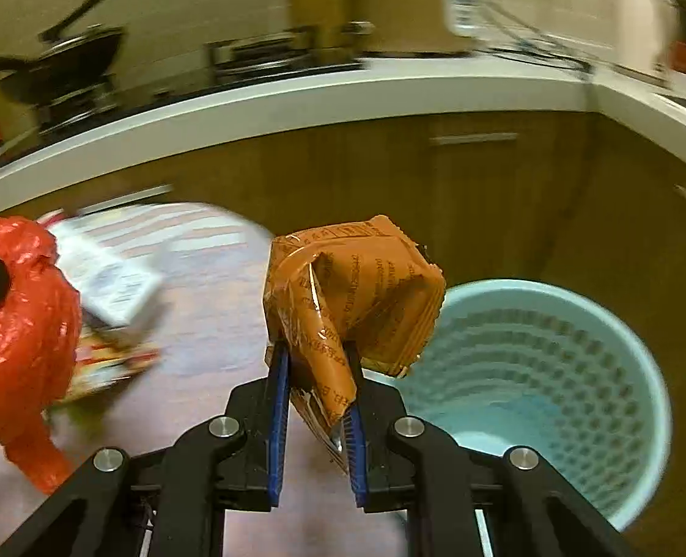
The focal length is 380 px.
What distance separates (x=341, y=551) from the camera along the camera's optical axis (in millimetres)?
160

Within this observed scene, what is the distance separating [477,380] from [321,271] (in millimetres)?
388

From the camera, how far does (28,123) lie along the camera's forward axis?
748mm

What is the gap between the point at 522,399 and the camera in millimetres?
420

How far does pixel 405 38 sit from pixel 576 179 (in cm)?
38.1

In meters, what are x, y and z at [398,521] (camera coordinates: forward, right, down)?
(0.175, 0.033, 0.134)

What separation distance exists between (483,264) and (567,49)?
2.156 ft

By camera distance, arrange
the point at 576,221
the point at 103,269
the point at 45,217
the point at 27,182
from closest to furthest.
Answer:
the point at 103,269 < the point at 45,217 < the point at 27,182 < the point at 576,221

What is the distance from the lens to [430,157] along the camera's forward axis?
0.498 metres

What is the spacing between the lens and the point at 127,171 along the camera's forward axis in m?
0.419

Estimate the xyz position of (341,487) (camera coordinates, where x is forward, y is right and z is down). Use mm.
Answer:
(187, 1, 117)

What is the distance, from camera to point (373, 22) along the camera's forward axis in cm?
53.3

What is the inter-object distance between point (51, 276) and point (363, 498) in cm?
12.7

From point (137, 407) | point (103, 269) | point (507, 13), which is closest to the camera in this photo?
point (137, 407)

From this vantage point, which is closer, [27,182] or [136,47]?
[27,182]

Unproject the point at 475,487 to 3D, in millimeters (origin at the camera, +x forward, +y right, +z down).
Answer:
(67, 29, 44)

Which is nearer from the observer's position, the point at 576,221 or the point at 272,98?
the point at 272,98

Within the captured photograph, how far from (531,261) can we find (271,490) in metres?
0.711

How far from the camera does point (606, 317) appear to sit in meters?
0.303

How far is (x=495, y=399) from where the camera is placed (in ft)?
1.452

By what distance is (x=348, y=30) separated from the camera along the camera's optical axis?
1.807 feet

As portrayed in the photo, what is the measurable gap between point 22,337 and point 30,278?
2.9 centimetres

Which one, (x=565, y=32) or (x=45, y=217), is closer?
(x=45, y=217)
